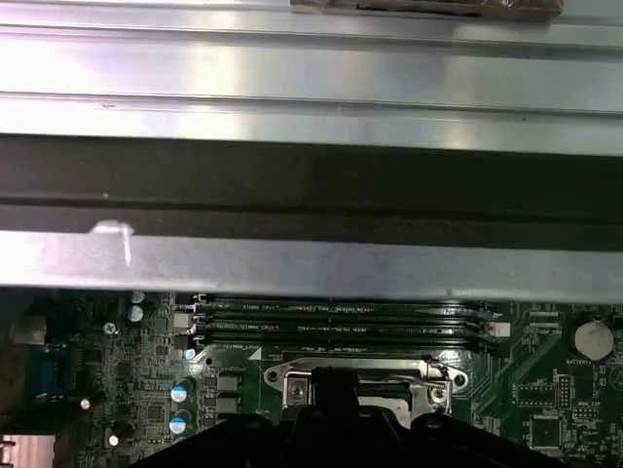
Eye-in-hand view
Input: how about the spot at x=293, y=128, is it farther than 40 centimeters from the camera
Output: No
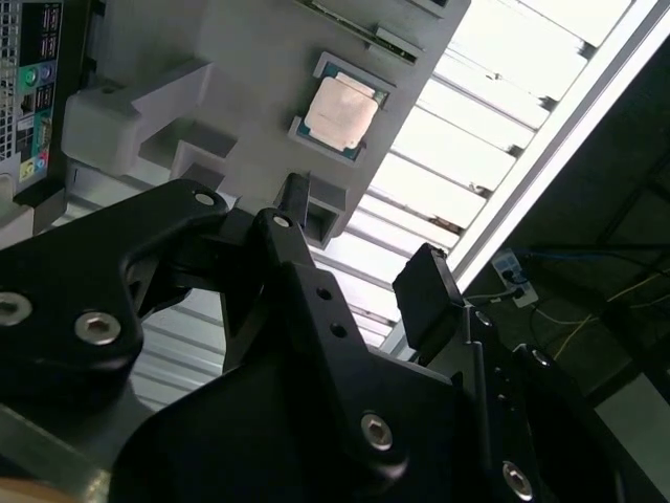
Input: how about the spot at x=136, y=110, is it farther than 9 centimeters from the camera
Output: Yes
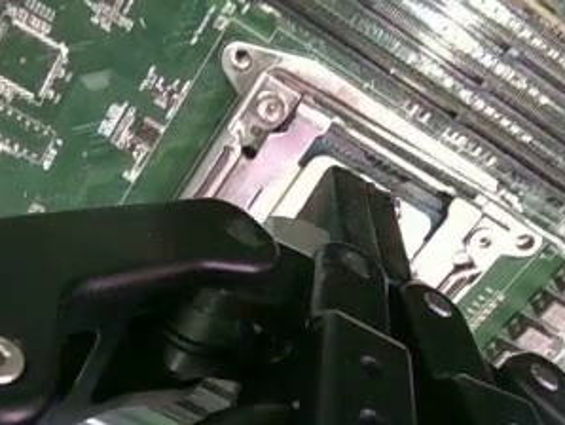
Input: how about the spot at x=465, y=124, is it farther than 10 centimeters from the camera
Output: Yes
